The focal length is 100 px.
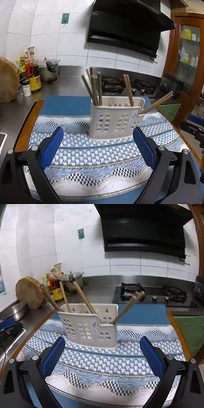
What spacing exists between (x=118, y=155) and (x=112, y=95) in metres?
0.485

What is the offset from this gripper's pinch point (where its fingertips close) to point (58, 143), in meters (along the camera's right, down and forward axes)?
(-0.042, 0.011, -0.040)

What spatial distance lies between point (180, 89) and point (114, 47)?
3.136 ft

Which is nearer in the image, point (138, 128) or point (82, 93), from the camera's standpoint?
point (138, 128)

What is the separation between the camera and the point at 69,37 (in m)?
0.780

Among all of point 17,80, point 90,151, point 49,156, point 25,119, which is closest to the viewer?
point 49,156

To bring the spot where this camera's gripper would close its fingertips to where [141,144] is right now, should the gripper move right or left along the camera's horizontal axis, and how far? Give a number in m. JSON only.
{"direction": "right", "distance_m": 0.047}

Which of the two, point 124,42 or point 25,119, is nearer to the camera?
point 25,119

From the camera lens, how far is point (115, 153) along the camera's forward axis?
28.9 centimetres

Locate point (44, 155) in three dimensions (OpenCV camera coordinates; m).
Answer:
(-0.047, 0.044, 0.060)

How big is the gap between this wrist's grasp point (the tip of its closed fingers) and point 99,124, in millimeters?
165

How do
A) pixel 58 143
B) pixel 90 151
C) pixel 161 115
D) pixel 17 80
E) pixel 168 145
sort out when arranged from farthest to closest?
pixel 161 115
pixel 17 80
pixel 168 145
pixel 90 151
pixel 58 143

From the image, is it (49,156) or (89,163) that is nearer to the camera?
(49,156)

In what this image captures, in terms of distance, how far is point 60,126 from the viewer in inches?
13.61

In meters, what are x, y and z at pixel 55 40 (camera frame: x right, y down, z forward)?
(-0.458, -0.628, 0.750)

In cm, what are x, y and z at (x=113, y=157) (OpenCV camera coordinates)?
(3.8, 17.9, 27.2)

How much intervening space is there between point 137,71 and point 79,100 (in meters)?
0.953

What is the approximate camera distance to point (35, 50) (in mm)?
728

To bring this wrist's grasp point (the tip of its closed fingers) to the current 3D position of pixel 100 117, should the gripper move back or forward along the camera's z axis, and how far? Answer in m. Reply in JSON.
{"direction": "forward", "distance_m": 0.142}

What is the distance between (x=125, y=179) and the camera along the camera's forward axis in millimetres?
206

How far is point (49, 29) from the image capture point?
0.660 meters

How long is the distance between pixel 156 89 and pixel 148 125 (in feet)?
2.697

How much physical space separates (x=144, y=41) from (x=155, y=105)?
98.8 centimetres

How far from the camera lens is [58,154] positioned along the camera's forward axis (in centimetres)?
24.3

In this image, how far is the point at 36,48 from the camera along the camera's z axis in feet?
2.375

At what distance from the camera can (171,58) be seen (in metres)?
1.074

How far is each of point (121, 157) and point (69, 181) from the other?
179mm
